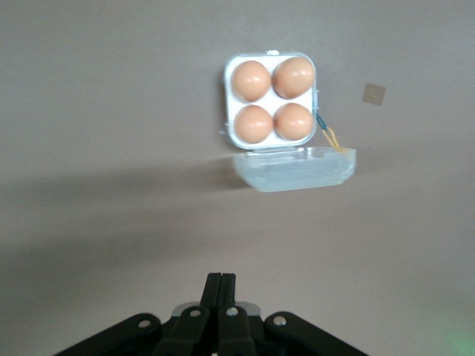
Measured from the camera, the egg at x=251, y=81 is 11 in away.
